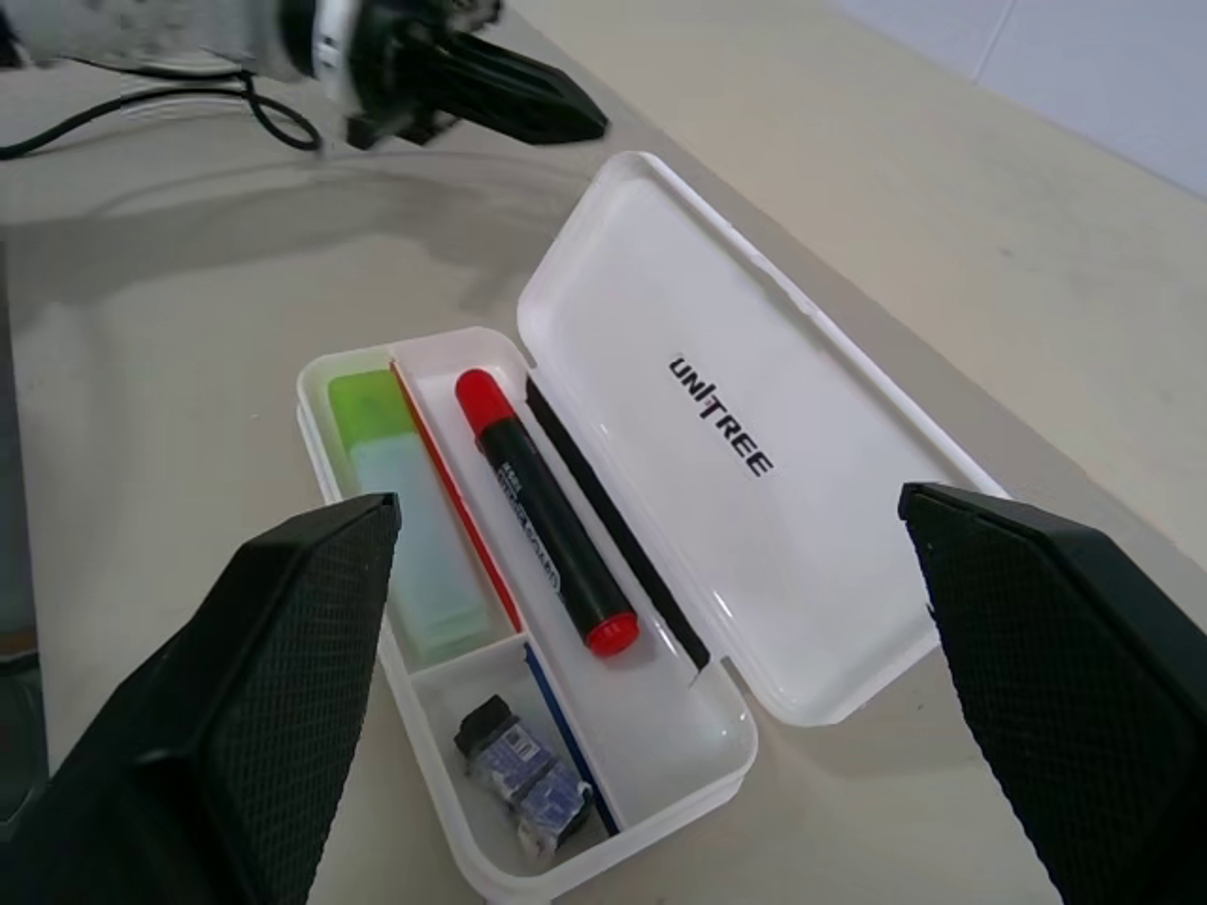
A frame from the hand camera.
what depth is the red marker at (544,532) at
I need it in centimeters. 25.5
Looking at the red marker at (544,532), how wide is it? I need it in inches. 0.7
